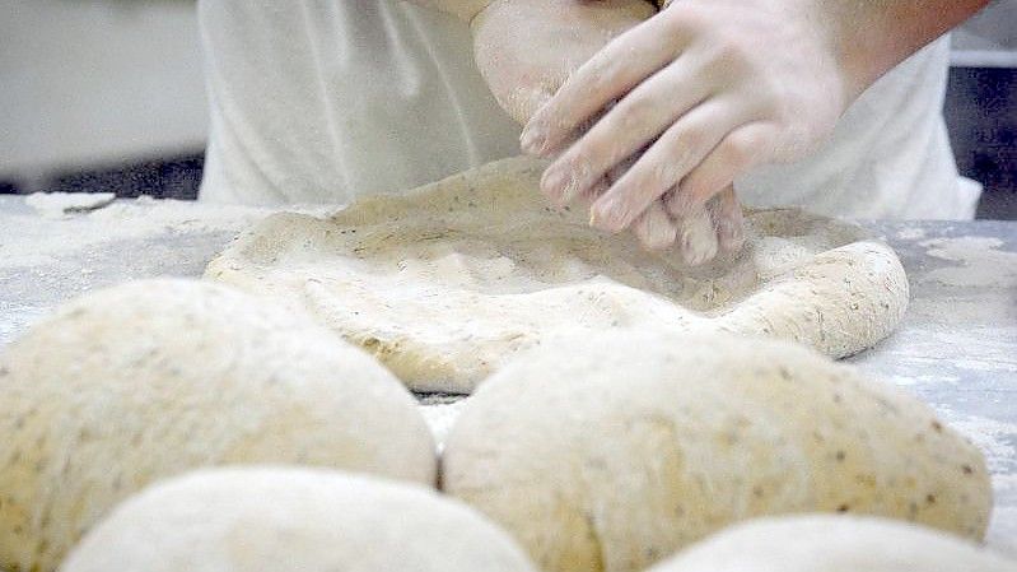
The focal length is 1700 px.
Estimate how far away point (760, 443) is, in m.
0.683
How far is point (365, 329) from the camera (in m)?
0.899
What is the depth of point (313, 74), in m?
1.225
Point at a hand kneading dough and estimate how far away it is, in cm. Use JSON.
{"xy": [547, 277], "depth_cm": 100.1}
